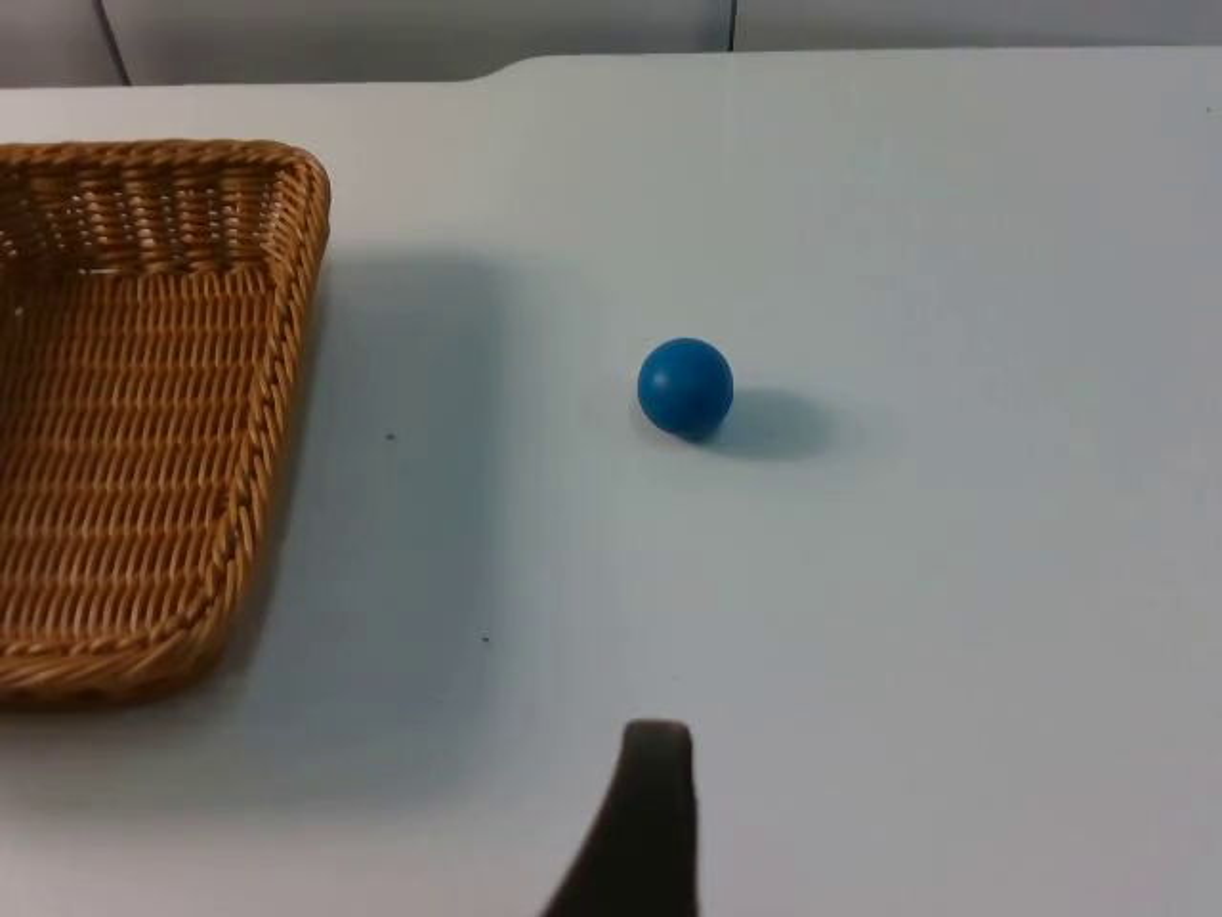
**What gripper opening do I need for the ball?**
4.3 cm

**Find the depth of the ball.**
49.7 cm

